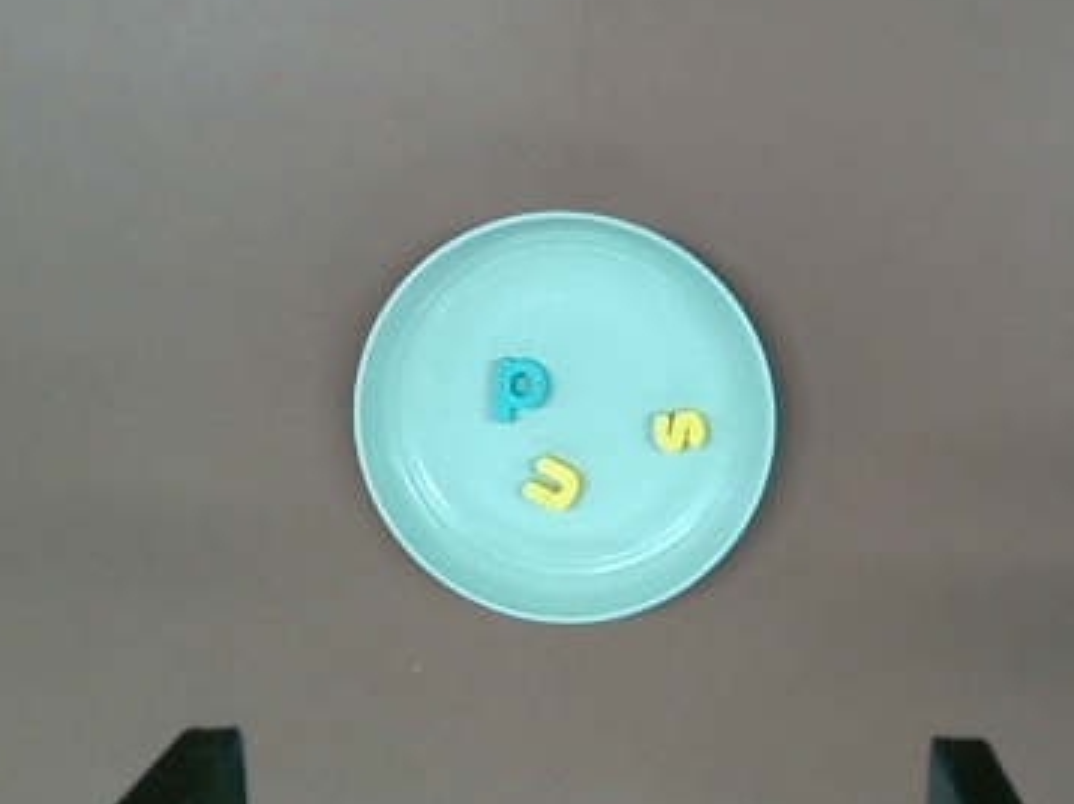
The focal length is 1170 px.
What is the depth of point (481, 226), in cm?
52.8
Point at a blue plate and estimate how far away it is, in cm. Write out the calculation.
Position in the image: (637, 334)
Endpoints: (355, 418), (775, 418)
Span in pixels = 775 - 355 = 420 px
Real span ≈ 19.8 cm
Depth = focal length × real span / span in pixels = 1170 × 19.8 / 420 = 55.2 cm
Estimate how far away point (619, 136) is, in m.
0.549
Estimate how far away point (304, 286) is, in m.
0.567
